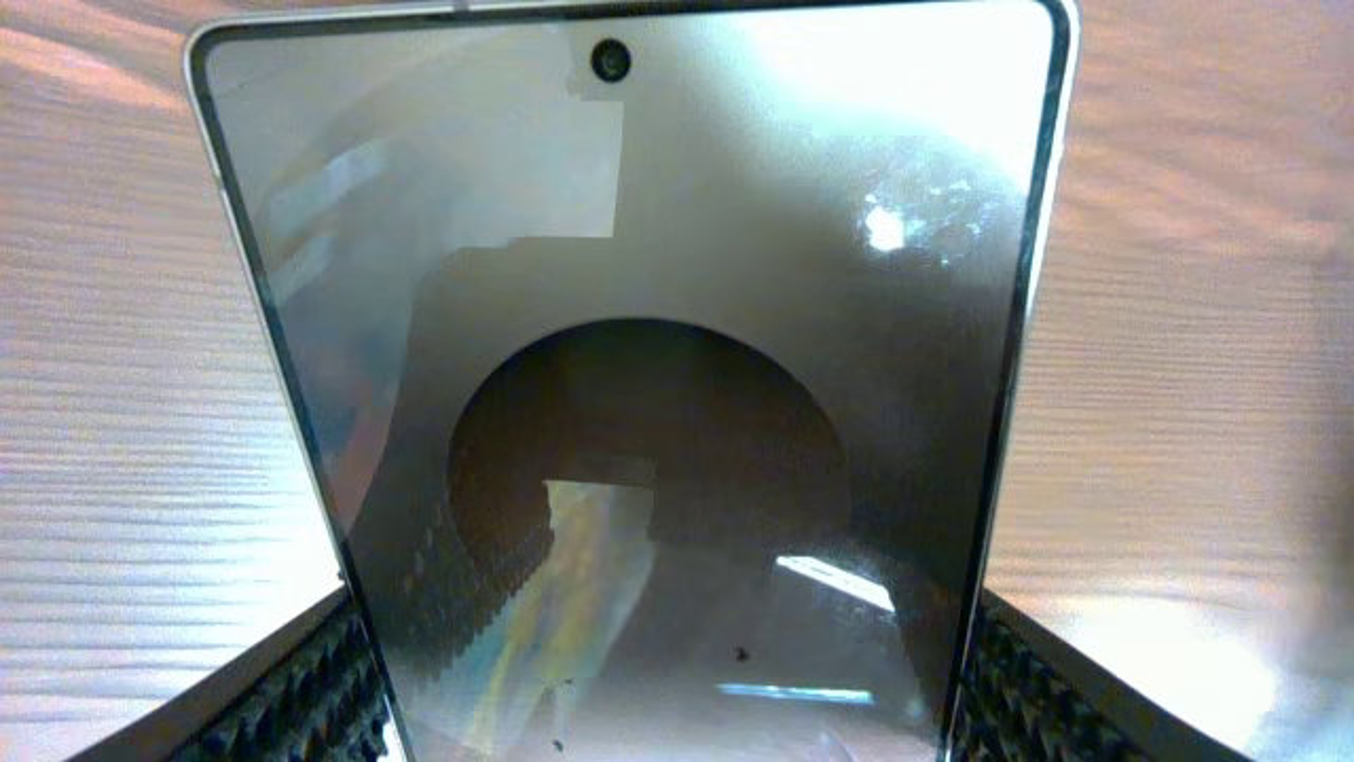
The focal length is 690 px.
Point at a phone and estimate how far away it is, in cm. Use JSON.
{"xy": [642, 231], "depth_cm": 6.6}
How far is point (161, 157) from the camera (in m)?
0.192
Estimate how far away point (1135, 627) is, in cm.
34.5
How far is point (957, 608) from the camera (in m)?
0.081
